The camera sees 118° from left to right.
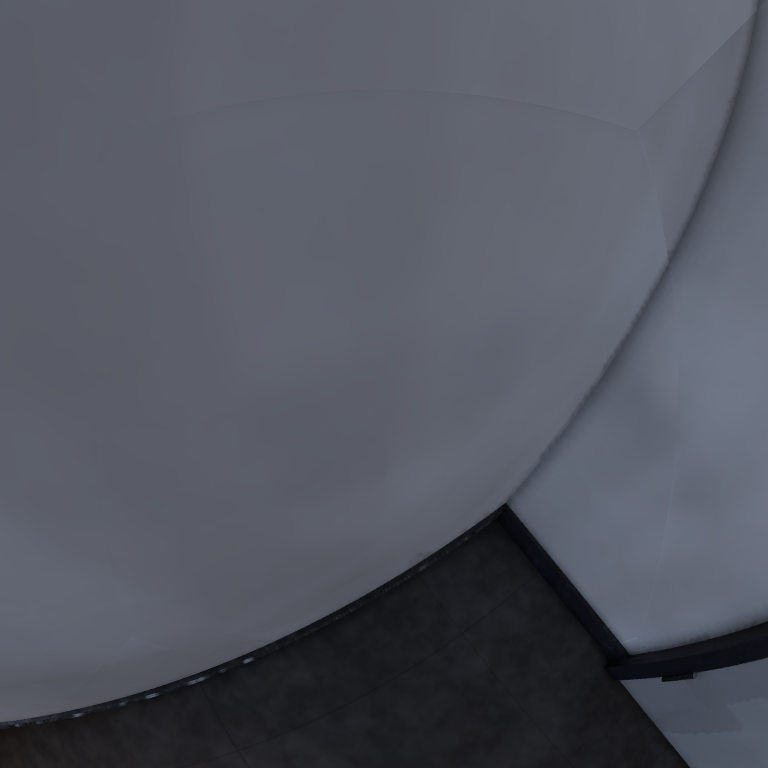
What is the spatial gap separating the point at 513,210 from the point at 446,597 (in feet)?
2.87

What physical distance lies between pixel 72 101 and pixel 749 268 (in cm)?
52.7

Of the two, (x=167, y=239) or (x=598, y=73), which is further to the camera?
(x=598, y=73)

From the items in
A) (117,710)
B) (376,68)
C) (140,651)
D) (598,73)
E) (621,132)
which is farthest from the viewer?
(117,710)

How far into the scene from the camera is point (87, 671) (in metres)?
0.26

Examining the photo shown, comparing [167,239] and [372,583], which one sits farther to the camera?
[372,583]

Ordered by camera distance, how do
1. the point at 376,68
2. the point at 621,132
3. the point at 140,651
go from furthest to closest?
1. the point at 140,651
2. the point at 621,132
3. the point at 376,68

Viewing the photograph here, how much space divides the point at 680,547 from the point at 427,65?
0.71m

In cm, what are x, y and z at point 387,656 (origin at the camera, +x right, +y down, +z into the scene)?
(0.8, 61.3, 68.8)

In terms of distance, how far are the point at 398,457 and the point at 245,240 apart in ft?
0.64

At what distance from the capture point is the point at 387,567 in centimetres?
58.8

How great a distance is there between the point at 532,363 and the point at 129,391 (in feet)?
0.89

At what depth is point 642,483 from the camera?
0.50 meters

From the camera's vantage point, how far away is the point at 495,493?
65.5 cm

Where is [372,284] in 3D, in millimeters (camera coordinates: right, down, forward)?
(-4, -36, 132)

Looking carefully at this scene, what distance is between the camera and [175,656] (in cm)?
36.6

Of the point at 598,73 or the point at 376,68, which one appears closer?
the point at 376,68

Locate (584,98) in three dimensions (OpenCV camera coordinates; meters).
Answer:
(0.088, -0.125, 0.113)

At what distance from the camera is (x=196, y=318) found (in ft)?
0.33

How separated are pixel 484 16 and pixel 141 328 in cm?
13.9

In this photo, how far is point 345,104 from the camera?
0.258ft

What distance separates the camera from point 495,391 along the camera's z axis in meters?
0.28

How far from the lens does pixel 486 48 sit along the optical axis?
81mm
